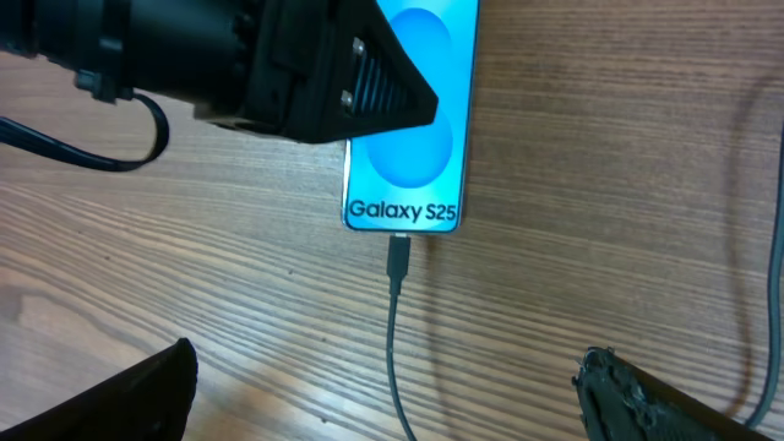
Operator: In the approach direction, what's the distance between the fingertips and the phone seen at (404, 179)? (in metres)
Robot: 0.157 metres.
